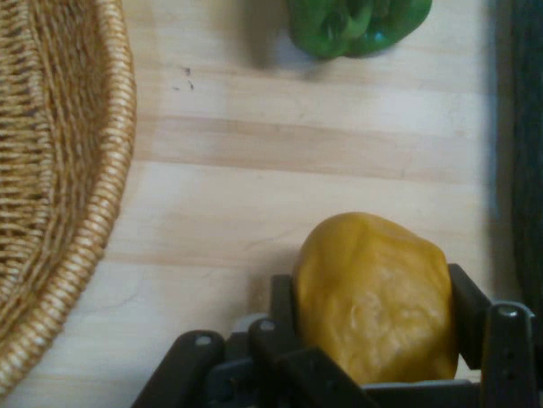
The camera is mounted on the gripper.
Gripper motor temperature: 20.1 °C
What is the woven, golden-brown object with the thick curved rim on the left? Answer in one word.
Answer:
Basket
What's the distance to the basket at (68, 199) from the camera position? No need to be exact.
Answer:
Around 23 cm.
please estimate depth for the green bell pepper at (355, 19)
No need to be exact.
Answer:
Around 24 cm.
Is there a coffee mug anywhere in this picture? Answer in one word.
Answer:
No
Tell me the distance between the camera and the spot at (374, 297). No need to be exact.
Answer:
Around 15 cm.
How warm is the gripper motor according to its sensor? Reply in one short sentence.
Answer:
The gripper motor is at 20.1 °C.
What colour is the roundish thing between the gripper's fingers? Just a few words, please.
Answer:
Mustard yellow
